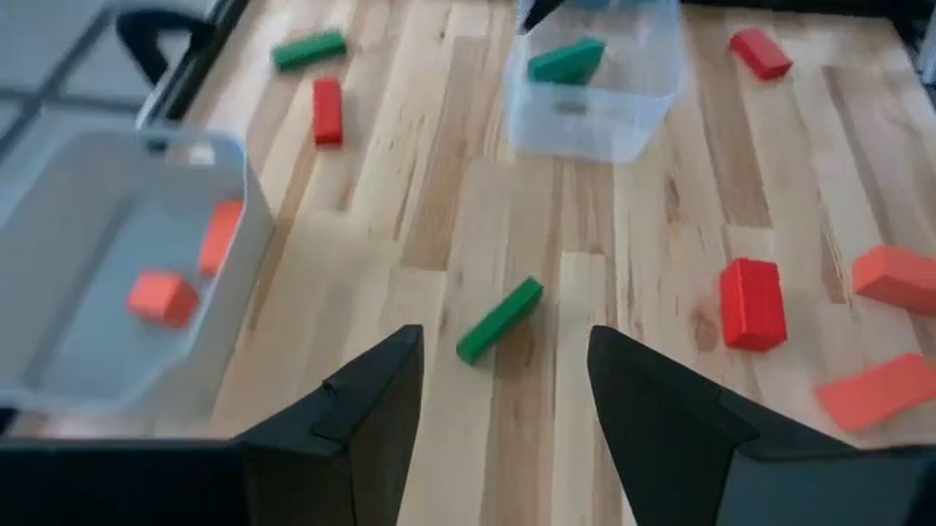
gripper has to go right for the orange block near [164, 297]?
No
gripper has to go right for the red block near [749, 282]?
Yes
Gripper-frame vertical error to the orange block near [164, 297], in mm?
The gripper should go 75 millimeters down.
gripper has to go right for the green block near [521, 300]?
Yes
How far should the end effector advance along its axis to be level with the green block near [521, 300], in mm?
About 207 millimeters along the axis.
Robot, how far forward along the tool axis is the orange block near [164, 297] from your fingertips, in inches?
Approximately 7.9 inches.
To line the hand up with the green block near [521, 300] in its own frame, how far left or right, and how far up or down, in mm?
It's 24 millimeters right and 79 millimeters down in the gripper's frame.
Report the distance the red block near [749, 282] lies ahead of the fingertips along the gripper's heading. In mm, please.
215 millimeters more.
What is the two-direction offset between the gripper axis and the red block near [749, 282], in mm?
Aligning the claw with the red block near [749, 282] in the gripper's frame takes 187 millimeters right and 69 millimeters down.
